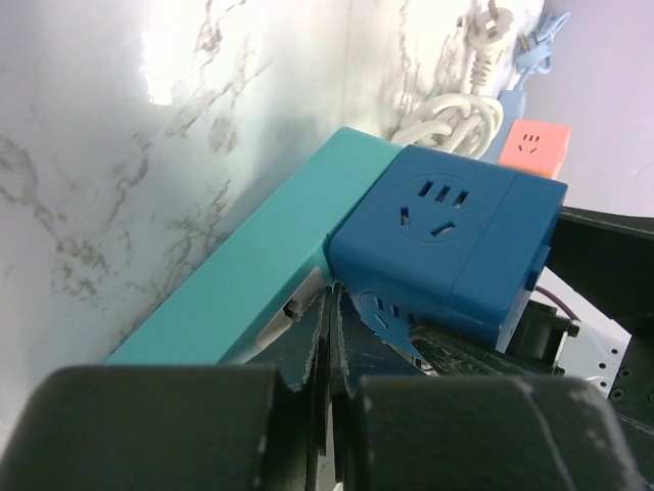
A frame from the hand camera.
### Compute the depth of the spot at (269,356) in camera coordinates. Give it in cm.
8.5 centimetres.

### The spot at (137,264) and the orange cube at (531,148): which one is nearer to the camera?
The spot at (137,264).

### Is the distance from the camera to the spot at (529,29) smaller than the distance from the camera to the teal power strip at (245,276)? (yes/no)
No.

### Using depth, how far is the spot at (269,356) from the teal power strip at (245,276)? Give it in cm.
5.2 centimetres.

